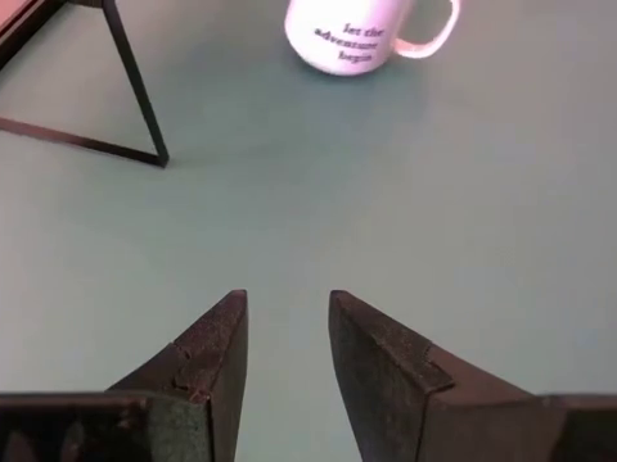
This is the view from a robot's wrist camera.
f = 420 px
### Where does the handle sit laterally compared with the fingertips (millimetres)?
Right by 131mm.

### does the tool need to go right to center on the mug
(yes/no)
Yes.

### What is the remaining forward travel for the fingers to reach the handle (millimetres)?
305mm.

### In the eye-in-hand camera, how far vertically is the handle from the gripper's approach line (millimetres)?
Up by 85mm.

